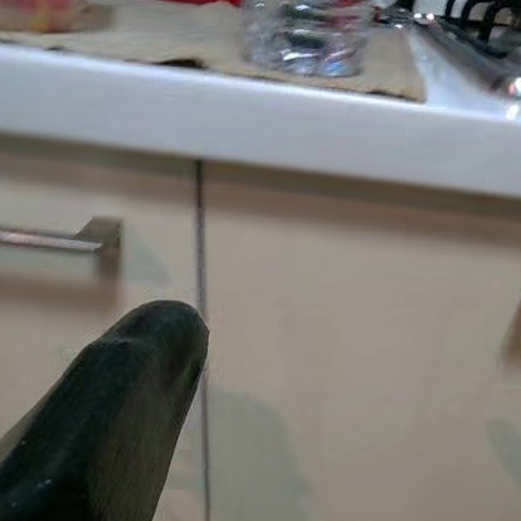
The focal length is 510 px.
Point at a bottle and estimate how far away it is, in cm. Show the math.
Pixel: (305, 30)
Edges: (243, 32), (368, 32)
Size in the image = 368 − 243 = 125 px
True size ≈ 6.0 cm
Distance = focal length × true size / size in the image = 510 × 6.0 / 125 = 24.5 cm
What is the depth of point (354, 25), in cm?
24.0
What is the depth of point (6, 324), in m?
0.307
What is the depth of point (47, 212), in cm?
26.5
